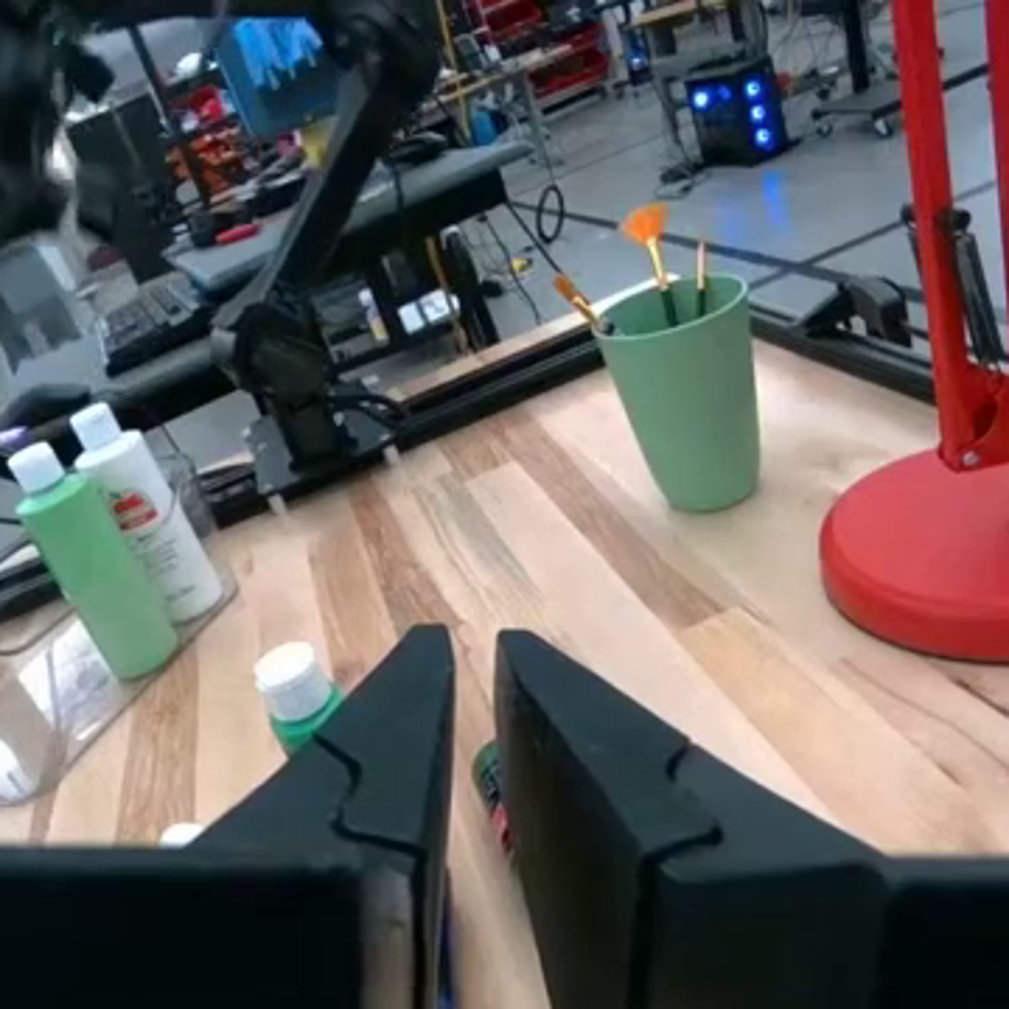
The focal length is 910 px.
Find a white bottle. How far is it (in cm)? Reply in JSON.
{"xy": [119, 463], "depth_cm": 59.9}
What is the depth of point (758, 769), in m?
0.372
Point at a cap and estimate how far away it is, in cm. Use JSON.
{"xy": [292, 685], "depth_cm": 37.6}
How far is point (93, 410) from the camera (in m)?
0.609
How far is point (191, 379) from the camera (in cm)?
107.8
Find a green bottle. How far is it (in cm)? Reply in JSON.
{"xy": [105, 587], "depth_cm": 59.1}
